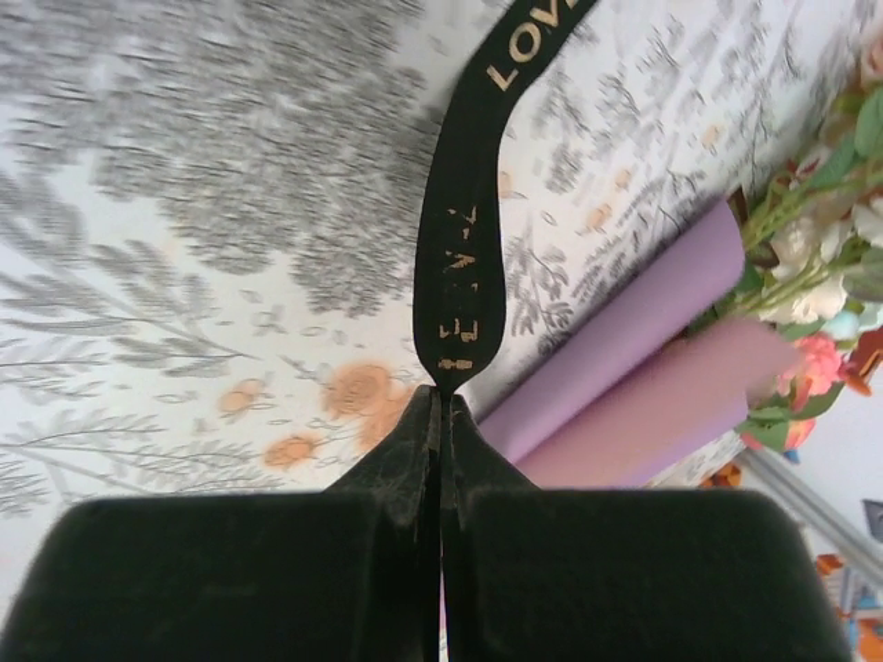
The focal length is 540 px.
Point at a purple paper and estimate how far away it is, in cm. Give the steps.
Pixel: (700, 268)
Opposite edges: (599, 313), (641, 360)
Size in pixels = √((641 − 599)² + (360 − 313)²) = 63 px
True size ≈ 3.5 cm
Distance = focal length × true size / size in pixels = 540 × 3.5 / 63 = 30.0 cm
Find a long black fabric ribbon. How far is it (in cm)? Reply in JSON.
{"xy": [458, 269], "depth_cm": 14.1}
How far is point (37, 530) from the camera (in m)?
0.18
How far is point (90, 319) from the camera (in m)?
0.14
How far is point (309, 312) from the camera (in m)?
0.18
